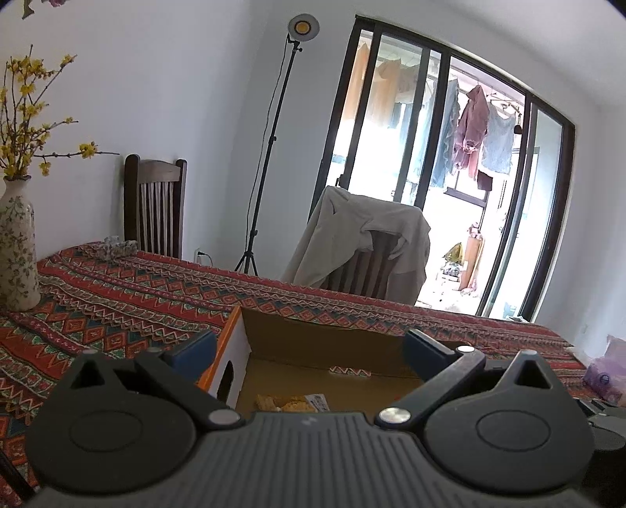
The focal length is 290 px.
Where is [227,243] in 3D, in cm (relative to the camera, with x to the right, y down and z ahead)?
(-56.0, -11.5, 189.7)

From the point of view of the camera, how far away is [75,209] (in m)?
0.51

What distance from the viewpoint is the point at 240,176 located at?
1804mm

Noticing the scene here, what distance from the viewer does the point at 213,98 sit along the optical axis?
47.14 inches

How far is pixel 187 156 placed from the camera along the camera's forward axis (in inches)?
44.00

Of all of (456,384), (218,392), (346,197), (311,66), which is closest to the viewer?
(456,384)

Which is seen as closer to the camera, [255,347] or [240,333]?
[240,333]

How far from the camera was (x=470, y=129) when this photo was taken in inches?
93.15

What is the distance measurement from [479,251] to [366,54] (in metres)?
3.06

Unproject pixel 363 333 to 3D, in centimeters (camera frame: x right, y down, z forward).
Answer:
(6.7, 9.4, 36.7)

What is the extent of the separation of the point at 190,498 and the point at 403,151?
2.23m

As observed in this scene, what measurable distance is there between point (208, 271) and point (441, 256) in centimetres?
372.5

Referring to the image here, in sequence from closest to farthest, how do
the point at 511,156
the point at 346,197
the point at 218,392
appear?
1. the point at 218,392
2. the point at 346,197
3. the point at 511,156

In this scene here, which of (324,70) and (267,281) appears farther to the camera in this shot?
(324,70)

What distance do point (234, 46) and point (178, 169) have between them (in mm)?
777

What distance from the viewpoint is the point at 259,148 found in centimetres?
176.0

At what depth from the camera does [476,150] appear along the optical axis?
262.4 centimetres

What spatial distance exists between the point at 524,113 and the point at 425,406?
290.7 cm

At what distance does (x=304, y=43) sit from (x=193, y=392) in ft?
7.06

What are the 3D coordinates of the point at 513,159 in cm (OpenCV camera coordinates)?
(225.6, -112.7, 255.1)

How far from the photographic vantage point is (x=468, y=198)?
11.677 feet

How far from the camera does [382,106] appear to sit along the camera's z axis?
88.79 inches

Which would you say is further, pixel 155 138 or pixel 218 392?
pixel 155 138
